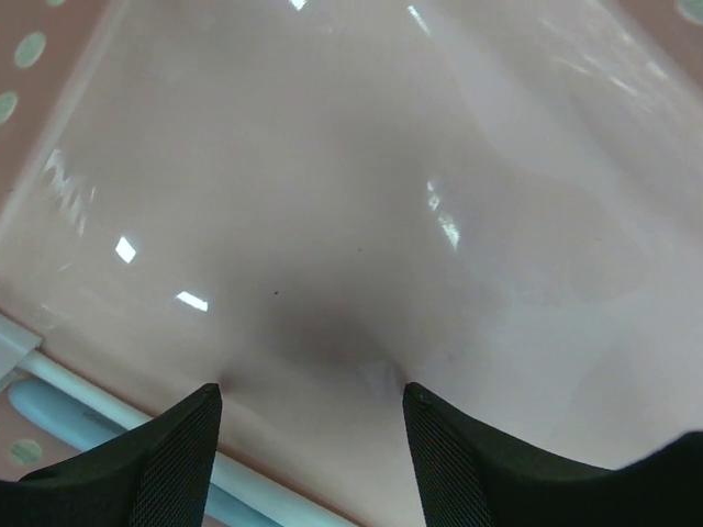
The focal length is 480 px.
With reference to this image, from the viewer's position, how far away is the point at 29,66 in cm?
9.9

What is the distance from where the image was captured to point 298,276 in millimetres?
140

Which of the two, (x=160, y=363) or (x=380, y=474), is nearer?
(x=160, y=363)

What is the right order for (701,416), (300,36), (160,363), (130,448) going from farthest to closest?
(701,416), (160,363), (300,36), (130,448)

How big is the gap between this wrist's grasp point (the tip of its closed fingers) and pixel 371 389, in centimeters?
2.2

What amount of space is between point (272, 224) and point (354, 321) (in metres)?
0.04

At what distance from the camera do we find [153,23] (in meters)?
0.11

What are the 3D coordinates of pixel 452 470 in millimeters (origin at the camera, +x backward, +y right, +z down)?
(-92, 19, 40)

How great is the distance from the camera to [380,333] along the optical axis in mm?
149

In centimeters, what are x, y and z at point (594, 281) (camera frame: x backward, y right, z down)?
(-14.6, 7.2, 0.5)

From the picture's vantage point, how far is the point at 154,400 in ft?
0.49

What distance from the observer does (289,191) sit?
13.1 cm

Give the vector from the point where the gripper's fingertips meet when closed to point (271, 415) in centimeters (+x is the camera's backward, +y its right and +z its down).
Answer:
(-1.2, -1.5, 1.3)

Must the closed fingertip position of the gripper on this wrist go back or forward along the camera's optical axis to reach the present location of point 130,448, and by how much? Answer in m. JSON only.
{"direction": "back", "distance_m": 0.063}

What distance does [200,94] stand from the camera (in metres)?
0.12

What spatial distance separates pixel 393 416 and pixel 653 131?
4.43 inches

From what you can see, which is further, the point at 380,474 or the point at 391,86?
the point at 380,474

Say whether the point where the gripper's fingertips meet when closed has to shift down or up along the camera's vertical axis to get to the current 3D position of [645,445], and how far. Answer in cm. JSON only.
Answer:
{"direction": "down", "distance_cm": 2.6}

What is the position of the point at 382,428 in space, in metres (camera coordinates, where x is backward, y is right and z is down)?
(-0.162, 0.010, 0.056)

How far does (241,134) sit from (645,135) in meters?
0.11

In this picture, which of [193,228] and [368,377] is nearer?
[193,228]

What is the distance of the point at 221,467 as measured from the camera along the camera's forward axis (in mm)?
147

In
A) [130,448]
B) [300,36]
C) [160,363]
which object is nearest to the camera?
[130,448]

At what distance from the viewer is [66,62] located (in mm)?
108

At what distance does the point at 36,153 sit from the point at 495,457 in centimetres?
13.1

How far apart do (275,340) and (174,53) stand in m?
0.09
